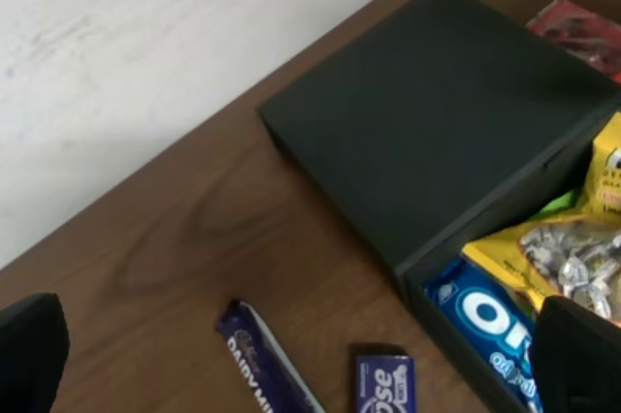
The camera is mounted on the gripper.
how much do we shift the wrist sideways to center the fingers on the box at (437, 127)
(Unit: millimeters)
Best guess: 102 millimeters to the right.
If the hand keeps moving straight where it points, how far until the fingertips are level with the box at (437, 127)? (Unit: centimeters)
I'd say 25.9 centimeters.
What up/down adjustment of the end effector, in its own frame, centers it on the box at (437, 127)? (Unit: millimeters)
It's 77 millimeters down in the gripper's frame.
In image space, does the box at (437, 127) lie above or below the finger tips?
The box at (437, 127) appears above the finger tips in the picture.
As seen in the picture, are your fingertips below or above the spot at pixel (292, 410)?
The fingertips appear above the spot at pixel (292, 410) in the picture.
